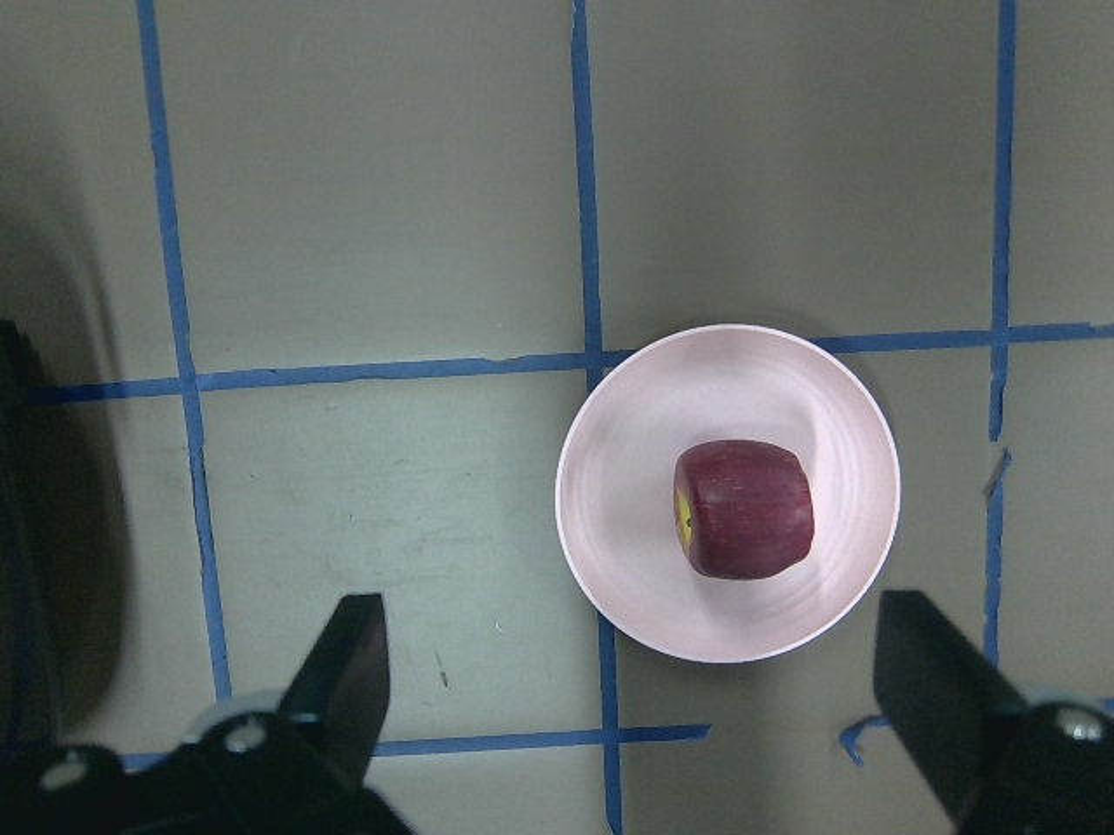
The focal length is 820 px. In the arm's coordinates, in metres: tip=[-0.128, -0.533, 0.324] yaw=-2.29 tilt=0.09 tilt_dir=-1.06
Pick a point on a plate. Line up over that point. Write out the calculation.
Plate: at (721, 381)
Where the gripper would land: (587, 420)
Gap right in the picture ≈ 0.079 m
Gap up in the picture ≈ 0.019 m
Picture right, in the arm's axes = (cos(yaw), sin(yaw)) = (cos(-2.29), sin(-2.29)) = (-0.659, -0.752)
Picture up, in the arm's axes = (-sin(yaw), cos(yaw)) = (0.752, -0.659)
Move = gap right · picture right + gap up · picture up = 0.079 · (-0.659, -0.752) + 0.019 · (0.752, -0.659) = (-0.038, -0.072) m
Target = tip + move = (-0.128, -0.533) + (-0.038, -0.072) = (-0.166, -0.605) m
Distance to move = √((-0.038)² + (-0.072)²) = 0.081 m
Lined up to begin with (within 0.02 m)? 0.081 ≥ 0.02, so no
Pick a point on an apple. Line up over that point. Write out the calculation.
Apple: at (740, 491)
Where the gripper would land: (587, 420)
Gap right in the picture ≈ 0.075 m
Gap up in the picture ≈ -0.031 m
Picture right, in the arm's axes = (cos(yaw), sin(yaw)) = (cos(-2.29), sin(-2.29)) = (-0.659, -0.752)
Picture up, in the arm's axes = (-sin(yaw), cos(yaw)) = (0.752, -0.659)
Move = gap right · picture right + gap up · picture up = 0.075 · (-0.659, -0.752) + (-0.031) · (0.752, -0.659) = (-0.073, -0.036) m
Target = tip + move = (-0.128, -0.533) + (-0.073, -0.036) = (-0.201, -0.569) m
Distance to move = √((-0.073)² + (-0.036)²) = 0.081 m
Lined up to begin with (within 0.02 m)? 0.081 ≥ 0.02, so no
